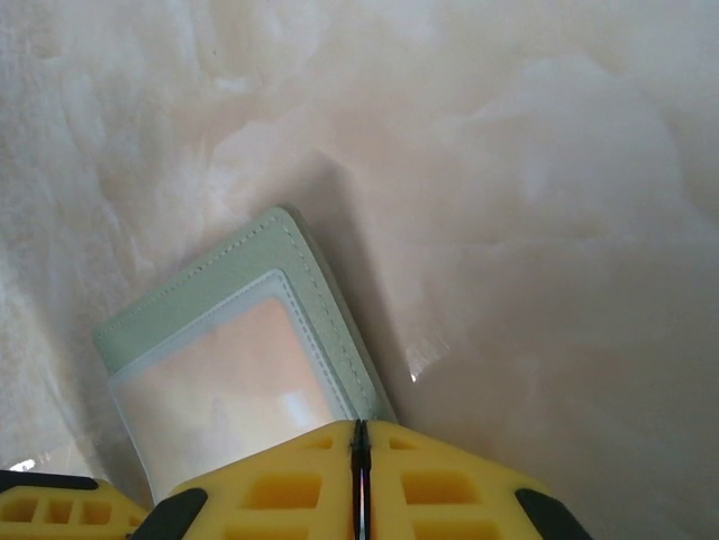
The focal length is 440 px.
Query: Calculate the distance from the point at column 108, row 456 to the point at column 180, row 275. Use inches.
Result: Best guess: 5.1in.
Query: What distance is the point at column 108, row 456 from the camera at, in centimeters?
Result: 20.2cm.
